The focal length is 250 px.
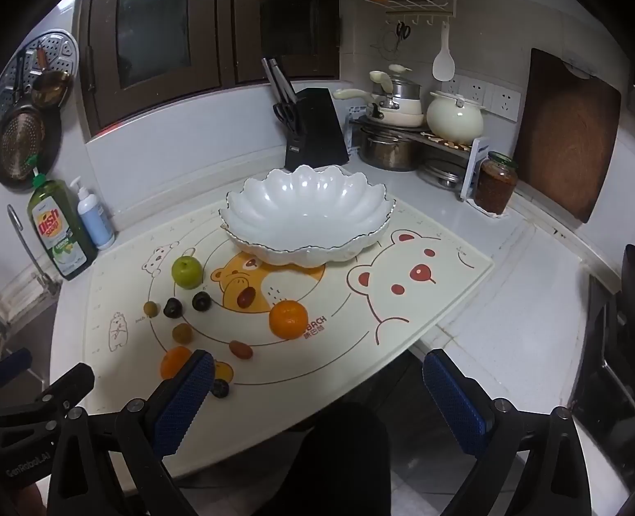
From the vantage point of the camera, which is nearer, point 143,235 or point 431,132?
point 143,235

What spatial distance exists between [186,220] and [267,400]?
0.432m

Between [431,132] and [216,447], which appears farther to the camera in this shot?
[431,132]

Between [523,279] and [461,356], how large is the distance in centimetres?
24.3

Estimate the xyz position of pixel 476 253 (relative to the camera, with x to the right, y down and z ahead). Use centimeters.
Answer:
(29.6, -1.3, 40.6)

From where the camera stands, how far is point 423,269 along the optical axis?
0.377 metres

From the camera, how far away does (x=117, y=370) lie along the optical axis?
0.777 feet

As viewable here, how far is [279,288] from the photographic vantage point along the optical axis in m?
0.350

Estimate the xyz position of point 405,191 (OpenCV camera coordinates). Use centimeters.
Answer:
(21.8, -16.9, 59.2)

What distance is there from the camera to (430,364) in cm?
9.1

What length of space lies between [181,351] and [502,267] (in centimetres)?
52.3

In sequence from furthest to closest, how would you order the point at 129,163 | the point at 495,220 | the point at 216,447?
the point at 495,220, the point at 129,163, the point at 216,447

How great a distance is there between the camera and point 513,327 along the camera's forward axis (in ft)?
0.926

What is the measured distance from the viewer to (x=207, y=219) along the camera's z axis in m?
0.501

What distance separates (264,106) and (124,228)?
48.2 centimetres

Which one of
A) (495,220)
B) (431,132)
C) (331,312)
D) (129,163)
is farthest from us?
(431,132)

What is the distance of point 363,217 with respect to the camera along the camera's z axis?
0.453 m

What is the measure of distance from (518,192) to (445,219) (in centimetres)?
32.4

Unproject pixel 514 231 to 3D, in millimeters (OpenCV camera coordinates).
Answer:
(472, -74, 473)

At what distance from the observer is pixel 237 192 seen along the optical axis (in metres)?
0.446

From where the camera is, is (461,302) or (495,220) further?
(495,220)

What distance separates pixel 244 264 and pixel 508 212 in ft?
2.189

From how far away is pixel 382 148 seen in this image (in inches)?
25.84
